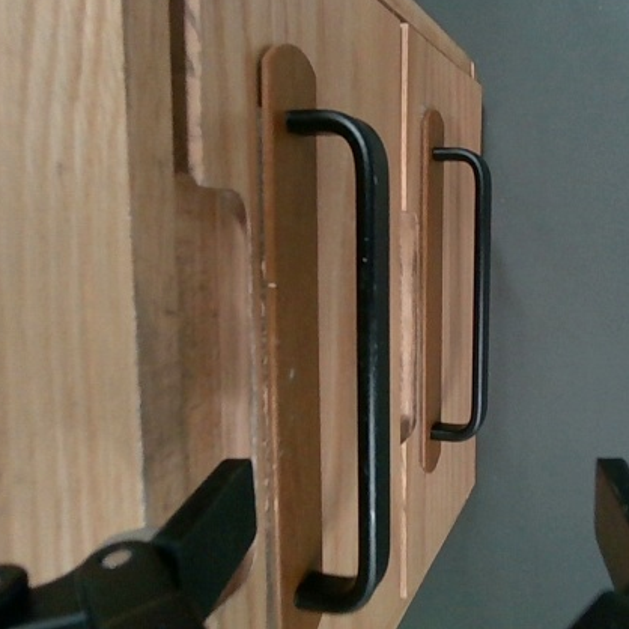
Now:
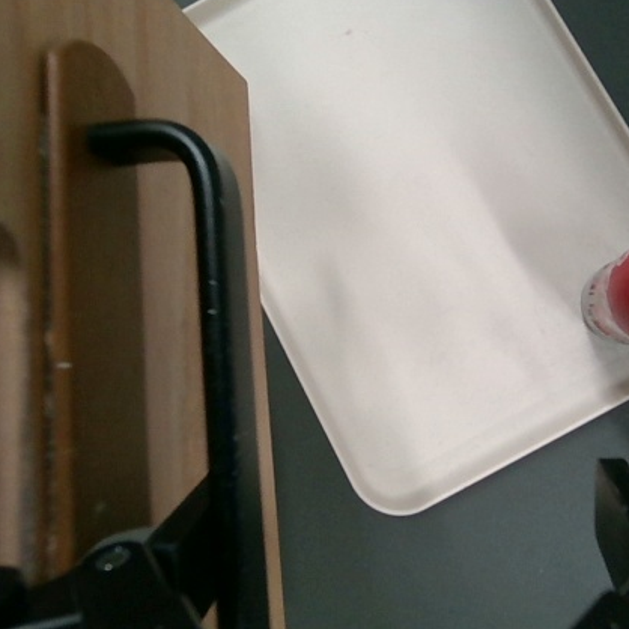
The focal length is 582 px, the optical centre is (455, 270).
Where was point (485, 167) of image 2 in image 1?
out of view
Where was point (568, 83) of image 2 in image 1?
out of view
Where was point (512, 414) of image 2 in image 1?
out of view
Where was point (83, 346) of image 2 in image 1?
moved
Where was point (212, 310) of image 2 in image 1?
moved
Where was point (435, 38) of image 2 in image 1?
out of view
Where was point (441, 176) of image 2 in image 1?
out of view
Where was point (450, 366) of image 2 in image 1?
out of view
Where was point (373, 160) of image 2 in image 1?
out of view
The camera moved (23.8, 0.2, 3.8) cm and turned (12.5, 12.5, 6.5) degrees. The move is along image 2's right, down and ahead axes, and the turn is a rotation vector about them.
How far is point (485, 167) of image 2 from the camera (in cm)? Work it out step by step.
Same point in image 1: out of view, so can't triangulate
Depth by eye ≈ 39.9 cm
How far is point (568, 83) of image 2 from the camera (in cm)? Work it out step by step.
Same point in image 1: out of view, so can't triangulate
Depth by eye ≈ 40.0 cm
